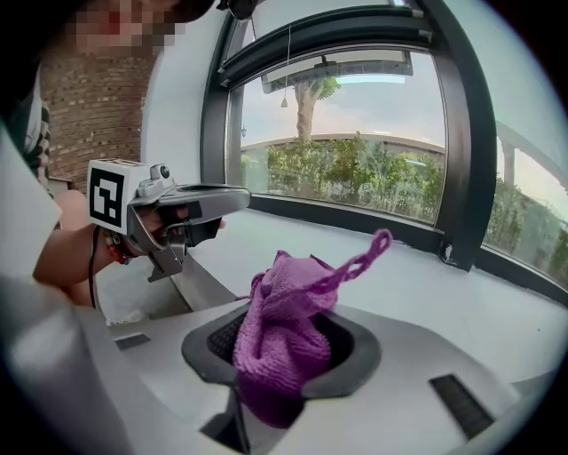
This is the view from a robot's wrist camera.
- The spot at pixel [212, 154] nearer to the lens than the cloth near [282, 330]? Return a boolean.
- False
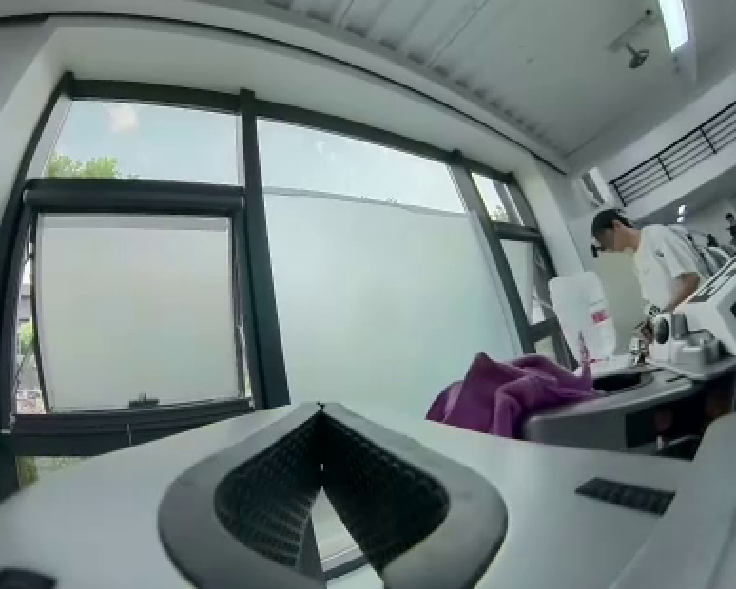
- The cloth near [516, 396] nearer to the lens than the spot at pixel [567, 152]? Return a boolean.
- True
